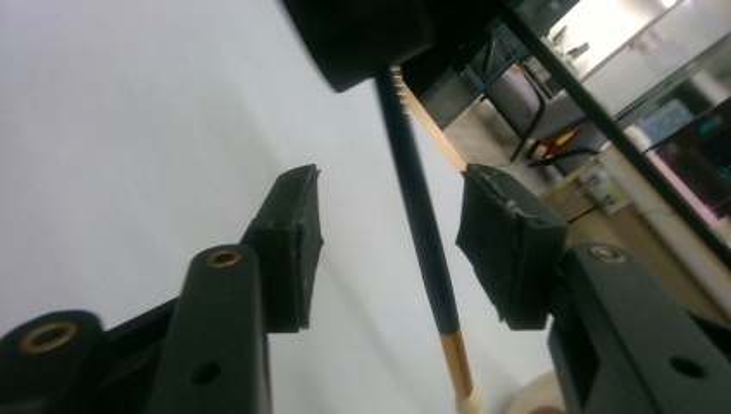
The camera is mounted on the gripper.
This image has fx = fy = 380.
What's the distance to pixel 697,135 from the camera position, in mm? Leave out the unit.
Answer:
1452
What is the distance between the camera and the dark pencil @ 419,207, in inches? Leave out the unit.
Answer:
3.7
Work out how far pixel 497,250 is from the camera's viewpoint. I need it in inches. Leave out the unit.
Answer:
3.5
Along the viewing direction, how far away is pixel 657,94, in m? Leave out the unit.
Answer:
3.843
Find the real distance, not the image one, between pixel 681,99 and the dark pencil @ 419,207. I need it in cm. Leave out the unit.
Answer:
497.8
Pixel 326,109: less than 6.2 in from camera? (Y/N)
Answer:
N
